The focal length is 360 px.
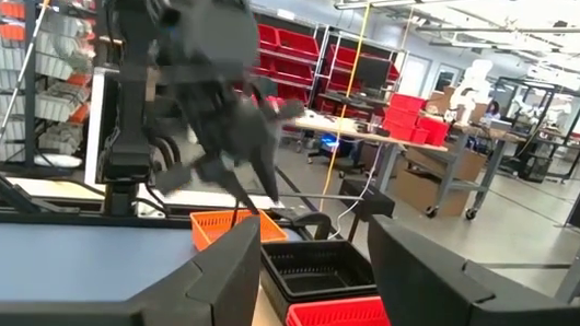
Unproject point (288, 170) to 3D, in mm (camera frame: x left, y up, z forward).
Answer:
(21, -77, 3782)

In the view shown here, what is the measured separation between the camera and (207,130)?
1.144ft

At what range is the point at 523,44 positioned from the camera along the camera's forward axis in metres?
5.006

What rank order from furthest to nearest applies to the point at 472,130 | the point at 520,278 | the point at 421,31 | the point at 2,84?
the point at 421,31 → the point at 472,130 → the point at 520,278 → the point at 2,84

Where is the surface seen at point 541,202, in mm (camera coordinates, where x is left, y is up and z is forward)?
(-3482, -556, 4956)

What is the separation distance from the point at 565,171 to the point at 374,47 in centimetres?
351.0

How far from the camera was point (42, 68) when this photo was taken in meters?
2.170

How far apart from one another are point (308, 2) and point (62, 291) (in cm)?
506.0

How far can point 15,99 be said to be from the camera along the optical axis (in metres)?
2.128

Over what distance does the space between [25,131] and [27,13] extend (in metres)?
0.722

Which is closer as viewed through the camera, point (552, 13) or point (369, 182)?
point (369, 182)

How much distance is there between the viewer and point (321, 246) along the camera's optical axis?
1.702ft

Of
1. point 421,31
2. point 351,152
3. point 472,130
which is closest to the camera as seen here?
point 472,130

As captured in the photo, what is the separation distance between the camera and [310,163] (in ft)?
13.915

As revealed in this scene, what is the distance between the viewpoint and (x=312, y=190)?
338.3 cm

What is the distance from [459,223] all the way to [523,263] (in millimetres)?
638

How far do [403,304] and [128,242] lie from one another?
601mm

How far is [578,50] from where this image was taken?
4.909m

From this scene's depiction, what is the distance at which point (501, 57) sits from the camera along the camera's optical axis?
16.713ft

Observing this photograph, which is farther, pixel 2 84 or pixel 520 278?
pixel 520 278

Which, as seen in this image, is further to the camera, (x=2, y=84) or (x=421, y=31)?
(x=421, y=31)

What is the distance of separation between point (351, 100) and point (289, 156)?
3.377 feet

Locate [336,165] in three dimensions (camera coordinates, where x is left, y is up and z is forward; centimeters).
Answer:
(-55.7, -3.4, 428.7)
